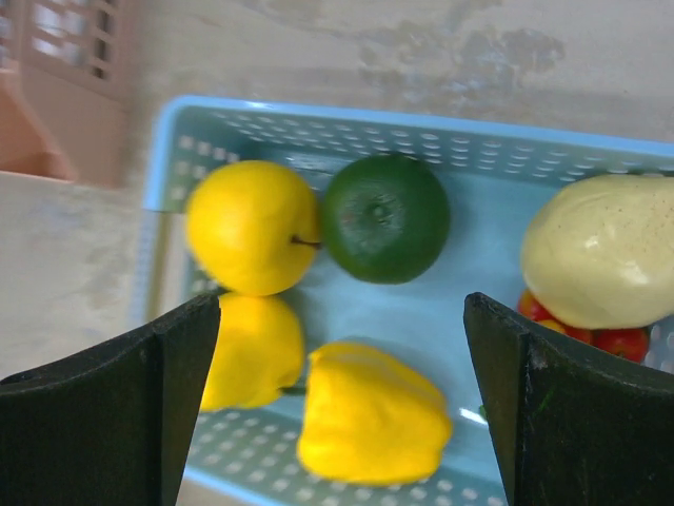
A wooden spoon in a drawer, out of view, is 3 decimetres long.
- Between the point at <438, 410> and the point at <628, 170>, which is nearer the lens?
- the point at <628, 170>
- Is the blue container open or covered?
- It is open at the top, with no lid on it.
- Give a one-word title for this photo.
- Produce
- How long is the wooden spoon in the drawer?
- 3 decimetres
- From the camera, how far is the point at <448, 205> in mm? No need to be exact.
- 231 millimeters
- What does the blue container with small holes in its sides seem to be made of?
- Plastic
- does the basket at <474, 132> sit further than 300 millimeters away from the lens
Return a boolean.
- false
